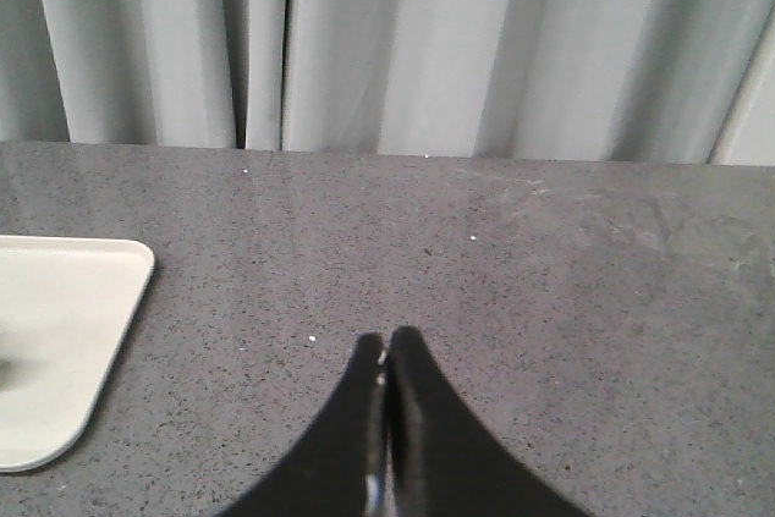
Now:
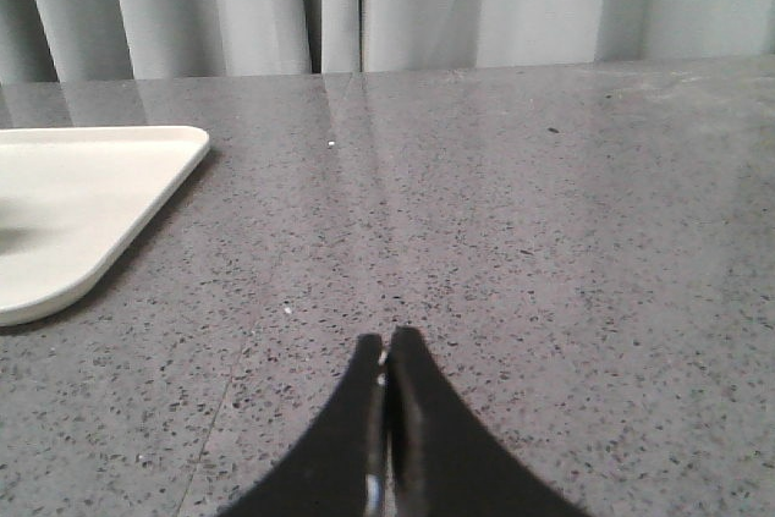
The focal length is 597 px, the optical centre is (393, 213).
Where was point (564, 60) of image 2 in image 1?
[450, 151]
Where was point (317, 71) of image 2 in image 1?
[241, 145]
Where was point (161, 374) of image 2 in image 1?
[142, 513]
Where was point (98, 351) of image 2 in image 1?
[94, 492]
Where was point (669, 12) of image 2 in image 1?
[535, 117]
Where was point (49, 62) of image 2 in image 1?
out of view
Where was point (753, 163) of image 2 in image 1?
[558, 303]
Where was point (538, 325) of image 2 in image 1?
hidden
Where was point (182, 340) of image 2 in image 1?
[153, 482]
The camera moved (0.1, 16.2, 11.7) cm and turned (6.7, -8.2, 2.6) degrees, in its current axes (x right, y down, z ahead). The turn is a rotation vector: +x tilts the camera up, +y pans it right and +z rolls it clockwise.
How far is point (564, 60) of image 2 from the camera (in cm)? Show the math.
Match in image 1: (450, 151)
Lens distortion: small
Without the rotation = (450, 151) rotated by (-6.7, 8.2, -2.6) degrees = (536, 216)
Disparity in y = 216 − 60 = 156 px
Pixels from centre = 216 − 213 = 3 px
Depth = (focal length × move down − pixels from centre × move ahead) / disparity = (597 × 16.2 − 3 × 11.7) / 156 = (9671.4 − 35.1) / 156 = 9636.3 / 156 = 61.8 cm
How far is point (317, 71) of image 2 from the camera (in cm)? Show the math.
Match in image 1: (241, 145)
Lens distortion: small
Without the rotation = (241, 145) rotated by (-6.7, 8.2, -2.6) degrees = (329, 221)
Disparity in y = 221 − 71 = 150 px
Pixels from centre = 221 − 213 = 8 px
Depth = (focal length × move down − pixels from centre × move ahead) / disparity = (597 × 16.2 − 8 × 11.7) / 150 = (9671.4 − 93.6) / 150 = 9577.8 / 150 = 63.9 cm
